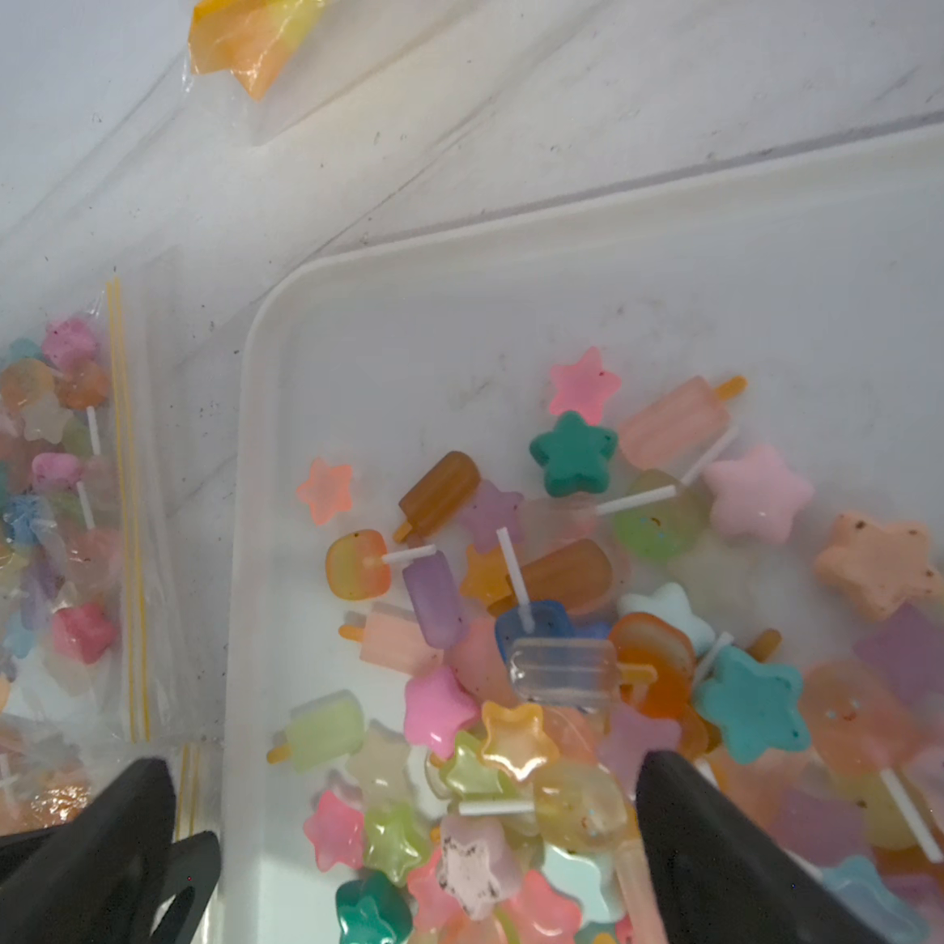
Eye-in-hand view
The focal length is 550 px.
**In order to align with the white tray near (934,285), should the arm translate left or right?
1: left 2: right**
2

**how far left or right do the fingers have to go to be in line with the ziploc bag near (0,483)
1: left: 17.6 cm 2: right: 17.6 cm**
1

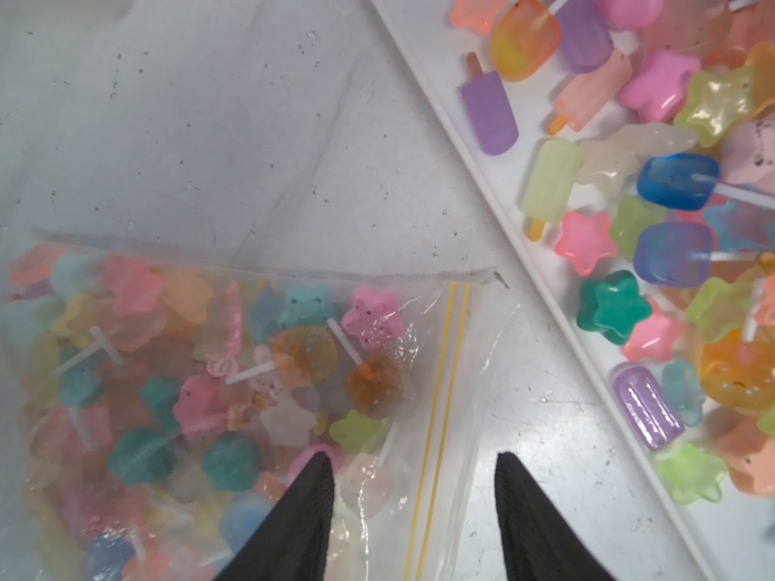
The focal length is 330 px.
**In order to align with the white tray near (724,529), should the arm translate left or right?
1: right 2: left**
1

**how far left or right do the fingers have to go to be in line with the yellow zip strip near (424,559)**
Right: 0.2 cm

